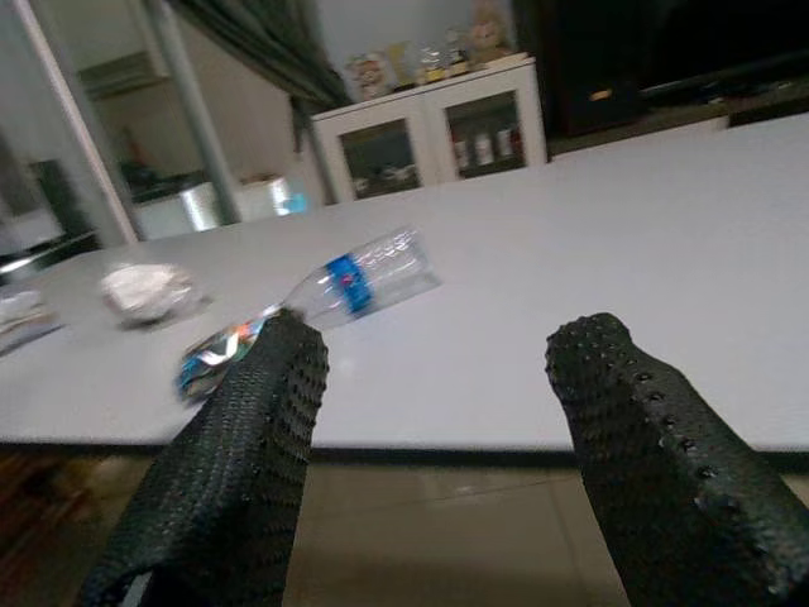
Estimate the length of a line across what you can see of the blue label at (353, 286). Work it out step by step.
Physical size: about 4.7 cm
Opposite edges: (336, 259), (366, 306)
Apparent size = sqrt((366 - 336)^2 + (306 - 259)^2) = 56 px
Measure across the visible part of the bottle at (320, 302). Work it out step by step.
Physical size: about 21.9 cm
Opposite edges: (181, 369), (424, 253)
Apparent size = sqrt((424 - 181)^2 + (369 - 253)^2) = 269 px
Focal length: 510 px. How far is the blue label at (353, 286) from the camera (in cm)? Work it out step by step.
Distance = focal length * physical size / apparent size = 510 * 4.7 / 56 = 42.8 cm
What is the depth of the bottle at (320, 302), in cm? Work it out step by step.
Distance = focal length * physical size / apparent size = 510 * 21.9 / 269 = 41.5 cm
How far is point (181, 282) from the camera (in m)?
0.56
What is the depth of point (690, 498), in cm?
6.0
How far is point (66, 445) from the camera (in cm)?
35.0
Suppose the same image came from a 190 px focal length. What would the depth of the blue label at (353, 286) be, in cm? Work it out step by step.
Distance = focal length * physical size / apparent size = 190 * 4.7 / 56 = 15.9 cm
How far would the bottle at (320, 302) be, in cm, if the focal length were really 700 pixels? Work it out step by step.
Distance = focal length * physical size / apparent size = 700 * 21.9 / 269 = 57.0 cm
